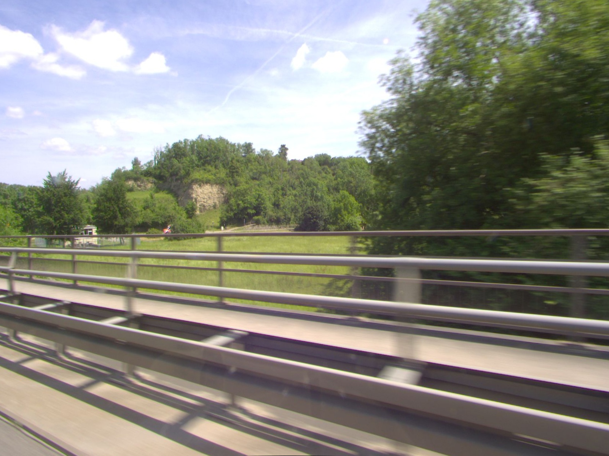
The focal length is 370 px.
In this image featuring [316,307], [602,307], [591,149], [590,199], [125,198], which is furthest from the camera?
[125,198]

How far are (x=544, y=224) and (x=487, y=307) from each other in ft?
6.83

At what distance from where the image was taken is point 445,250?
1028cm

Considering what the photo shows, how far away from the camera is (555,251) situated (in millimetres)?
7405

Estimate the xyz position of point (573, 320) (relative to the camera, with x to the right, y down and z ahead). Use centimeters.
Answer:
(514, 171, 737)

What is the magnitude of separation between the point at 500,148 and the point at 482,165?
1060 mm

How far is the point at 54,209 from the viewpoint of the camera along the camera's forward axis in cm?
6226

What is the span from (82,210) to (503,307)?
73.2m

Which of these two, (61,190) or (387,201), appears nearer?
(387,201)

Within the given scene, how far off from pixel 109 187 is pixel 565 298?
256 feet

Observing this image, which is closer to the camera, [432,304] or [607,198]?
[607,198]

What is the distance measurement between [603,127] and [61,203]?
72.5 meters

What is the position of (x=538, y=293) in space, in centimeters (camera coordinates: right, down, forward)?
(460, 124, 756)

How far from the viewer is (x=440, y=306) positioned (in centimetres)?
991

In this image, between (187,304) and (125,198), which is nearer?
(187,304)

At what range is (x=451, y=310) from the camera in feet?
32.1

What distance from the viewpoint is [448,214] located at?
36.5 feet

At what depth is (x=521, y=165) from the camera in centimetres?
993

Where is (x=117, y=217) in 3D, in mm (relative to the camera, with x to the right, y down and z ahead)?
(-37175, -1875, 72515)

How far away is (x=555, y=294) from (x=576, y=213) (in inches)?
66.0

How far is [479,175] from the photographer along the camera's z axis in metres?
11.8

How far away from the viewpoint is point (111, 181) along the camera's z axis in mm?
73885

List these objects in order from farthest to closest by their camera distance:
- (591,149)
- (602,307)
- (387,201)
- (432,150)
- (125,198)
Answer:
(125,198) > (387,201) > (432,150) > (591,149) > (602,307)
